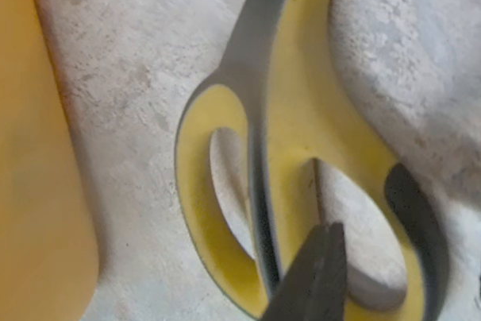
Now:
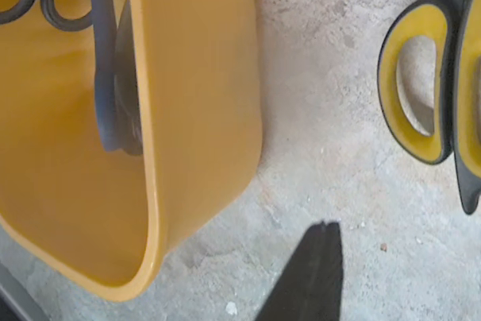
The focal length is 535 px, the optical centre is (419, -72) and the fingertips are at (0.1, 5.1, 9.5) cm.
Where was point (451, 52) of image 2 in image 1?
[257, 159]
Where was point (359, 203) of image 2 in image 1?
out of view
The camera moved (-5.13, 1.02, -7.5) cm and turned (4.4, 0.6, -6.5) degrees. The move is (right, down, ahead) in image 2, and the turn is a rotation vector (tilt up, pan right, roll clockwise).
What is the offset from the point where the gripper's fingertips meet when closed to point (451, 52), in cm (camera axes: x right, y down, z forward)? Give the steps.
Match in image 1: (257, 159)
Lens distortion: small
Without the rotation = (257, 159) rotated by (-4.4, -0.6, 6.5) degrees = (216, 189)
Shift in x = 216 - 451 = -235 px
Pixels from centre = 216 - 419 = -203 px
Depth = (focal length · move right - pixels from centre · move ahead) / shift = (535 · (-5.13) - (-203) · (-7.5)) / (-235) = (-2744.55 - 1522.5) / (-235) = -4267.05 / (-235) = 18.2 cm
Right of the camera ≈ 1.1 cm
Down from the camera ≈ 3.9 cm
Offset = (right, down, depth) - fingertips = (1.1, 3.9, 18.2) - (0.1, 5.1, 9.5) = (1.0, -1.2, 8.7) cm
Is that point where the fingertips would close? no
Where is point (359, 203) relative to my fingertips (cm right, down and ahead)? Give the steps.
Match in image 1: out of view, so can't triangulate
Estimated depth ≈ 22.8 cm
Right of the camera ≈ -2.6 cm
Down from the camera ≈ 10.9 cm
Offset = (right, down, depth) - fingertips = (-2.6, 10.9, 22.8) - (0.1, 5.1, 9.5) = (-2.7, 5.8, 13.3) cm
Is that point where the fingertips would close? no
